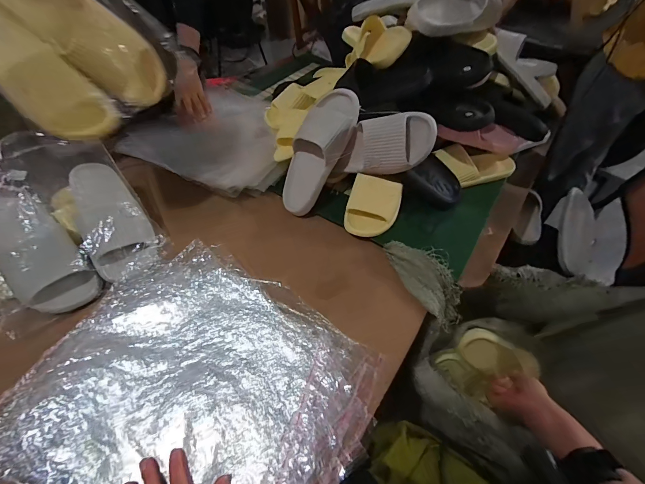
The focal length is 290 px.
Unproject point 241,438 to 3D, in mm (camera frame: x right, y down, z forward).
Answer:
(-110, 267, 389)

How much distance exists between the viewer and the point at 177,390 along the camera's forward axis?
0.43 m

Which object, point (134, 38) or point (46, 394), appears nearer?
point (46, 394)

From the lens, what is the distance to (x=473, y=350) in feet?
2.10

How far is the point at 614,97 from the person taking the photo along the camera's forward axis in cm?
91.2

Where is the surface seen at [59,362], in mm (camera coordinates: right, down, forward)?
(-406, 185, 440)

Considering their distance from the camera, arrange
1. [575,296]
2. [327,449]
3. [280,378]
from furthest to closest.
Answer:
[575,296], [280,378], [327,449]

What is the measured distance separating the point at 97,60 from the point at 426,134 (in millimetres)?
565

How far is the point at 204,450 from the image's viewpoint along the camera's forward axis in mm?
385

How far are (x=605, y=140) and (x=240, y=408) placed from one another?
1.51 meters

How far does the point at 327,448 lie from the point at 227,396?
159mm

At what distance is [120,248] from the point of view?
0.55 m

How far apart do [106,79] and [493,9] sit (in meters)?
0.77

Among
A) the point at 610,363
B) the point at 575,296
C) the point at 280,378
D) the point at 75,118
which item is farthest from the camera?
the point at 610,363

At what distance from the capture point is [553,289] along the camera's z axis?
0.70 metres

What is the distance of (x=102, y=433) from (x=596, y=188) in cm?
276.6

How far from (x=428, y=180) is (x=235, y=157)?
1.586 ft

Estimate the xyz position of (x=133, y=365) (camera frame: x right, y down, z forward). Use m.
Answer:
(-0.295, 0.193, 0.446)

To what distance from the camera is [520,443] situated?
0.46m

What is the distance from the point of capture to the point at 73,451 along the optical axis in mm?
378

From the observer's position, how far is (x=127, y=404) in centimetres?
41.6

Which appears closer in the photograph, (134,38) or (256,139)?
(134,38)

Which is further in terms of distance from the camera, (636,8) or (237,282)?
(636,8)
